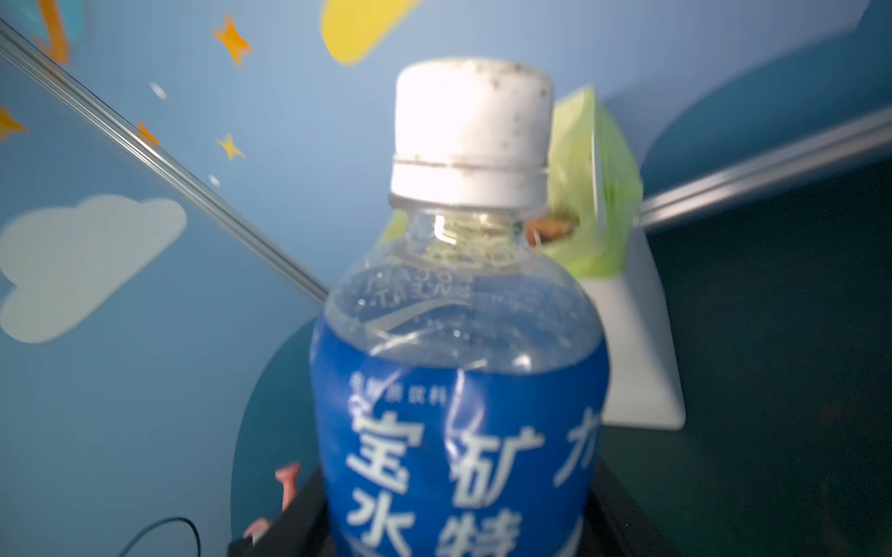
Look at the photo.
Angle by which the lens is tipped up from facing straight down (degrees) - 58 degrees
